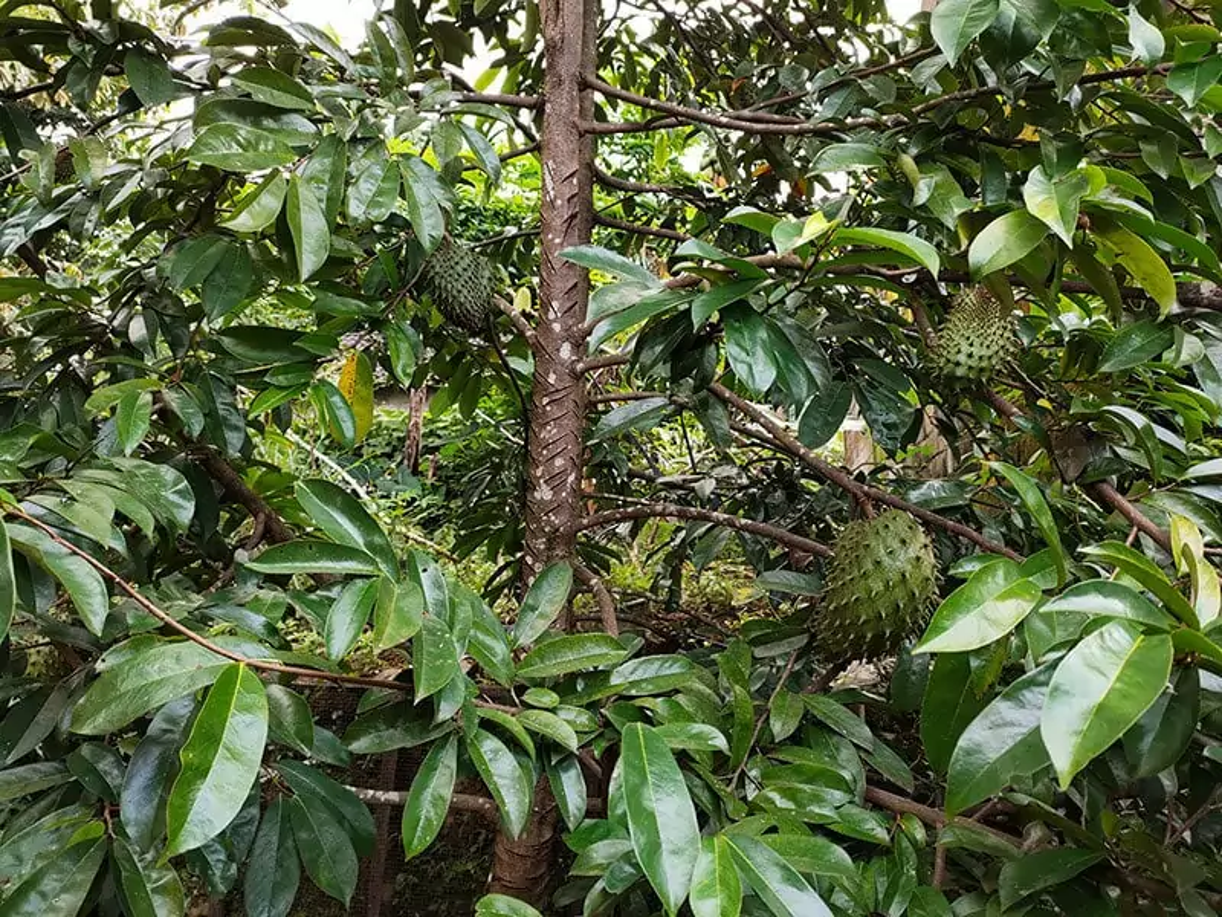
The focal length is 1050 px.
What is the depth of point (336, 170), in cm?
104.4
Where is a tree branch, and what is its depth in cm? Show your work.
Position in the image: (821, 129)
Edges: (582, 129), (1169, 69)
Size in the image = √((1169 - 582)² + (129 - 69)²) = 590 px
Real size ≈ 71.9 cm
Distance = focal length · real size / size in the image = 1050 · 71.9 / 590 = 128.0 cm
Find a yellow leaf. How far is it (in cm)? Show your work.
Position in the image: (358, 390)
Edges: (353, 350), (364, 437)
Size in the image = √((364 - 353)² + (437 - 350)²) = 88 px
Real size ≈ 11.5 cm
Distance = focal length · real size / size in the image = 1050 · 11.5 / 88 = 137.2 cm
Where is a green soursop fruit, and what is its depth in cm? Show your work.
Position in the image: (876, 589)
Edges: (840, 661), (909, 515)
Size in the image = √((909 - 840)² + (661 - 515)²) = 161 px
Real size ≈ 18.3 cm
Distance = focal length · real size / size in the image = 1050 · 18.3 / 161 = 119.3 cm
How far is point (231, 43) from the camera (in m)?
1.326
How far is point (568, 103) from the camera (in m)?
1.399
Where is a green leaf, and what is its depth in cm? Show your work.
Position in the image: (217, 760)
Edges: (182, 852), (251, 671)
Size in the image = √((251 - 182)² + (852 - 671)²) = 194 px
Real size ≈ 14.5 cm
Distance = focal length · real size / size in the image = 1050 · 14.5 / 194 = 78.5 cm
